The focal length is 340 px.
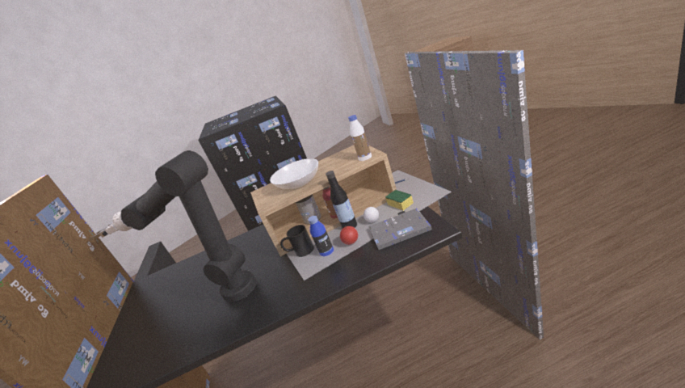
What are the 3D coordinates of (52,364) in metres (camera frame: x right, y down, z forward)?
(-0.781, 0.461, 0.914)

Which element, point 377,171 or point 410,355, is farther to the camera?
point 410,355

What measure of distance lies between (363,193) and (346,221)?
0.232 meters

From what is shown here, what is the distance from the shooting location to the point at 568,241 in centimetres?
176.0

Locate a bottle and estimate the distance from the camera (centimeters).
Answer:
(320, 237), 112.4 centimeters

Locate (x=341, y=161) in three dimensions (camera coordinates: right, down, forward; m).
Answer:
(-0.005, -0.130, 1.347)

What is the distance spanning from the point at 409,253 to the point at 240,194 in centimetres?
153.0

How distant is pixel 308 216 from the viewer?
52.17 inches

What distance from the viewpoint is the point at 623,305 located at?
138.3 centimetres

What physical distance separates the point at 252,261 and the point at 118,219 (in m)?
0.476

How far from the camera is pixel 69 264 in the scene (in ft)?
3.720

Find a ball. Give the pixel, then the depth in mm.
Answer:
[371,214], 1213 mm

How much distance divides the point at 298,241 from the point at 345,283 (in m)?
0.245

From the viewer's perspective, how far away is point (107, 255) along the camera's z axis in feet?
4.436

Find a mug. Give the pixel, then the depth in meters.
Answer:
(299, 242), 1.172 meters

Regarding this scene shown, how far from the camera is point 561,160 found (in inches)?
94.74

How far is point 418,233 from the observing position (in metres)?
1.098

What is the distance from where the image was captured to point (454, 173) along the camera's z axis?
1.465 meters

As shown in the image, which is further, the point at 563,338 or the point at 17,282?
the point at 563,338

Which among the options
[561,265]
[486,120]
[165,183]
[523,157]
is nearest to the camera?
[165,183]
